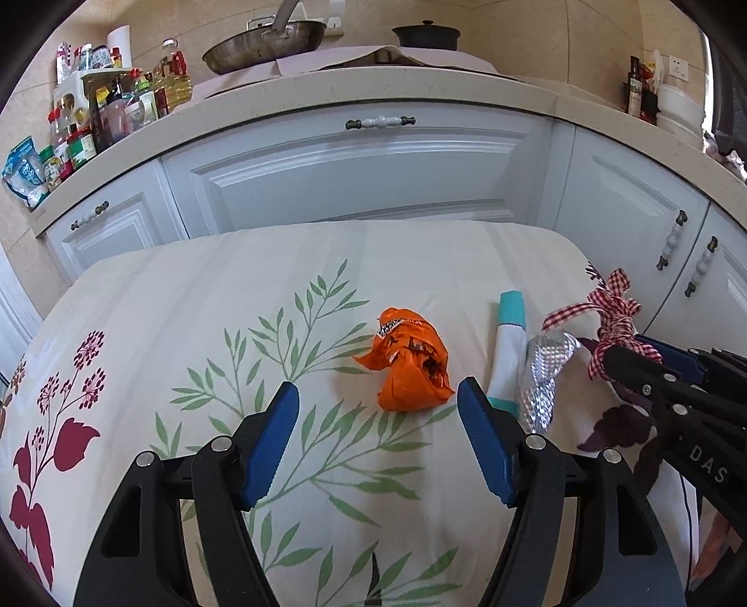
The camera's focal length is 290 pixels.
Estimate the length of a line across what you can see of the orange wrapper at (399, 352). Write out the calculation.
Actual size ≈ 5.0 cm
Edge pixels: (380, 316), (429, 407)
Size in the image = sqrt((429 - 380)^2 + (407 - 316)^2) = 103 px
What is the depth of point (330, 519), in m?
0.102
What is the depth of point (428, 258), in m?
0.235
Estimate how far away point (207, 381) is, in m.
0.155
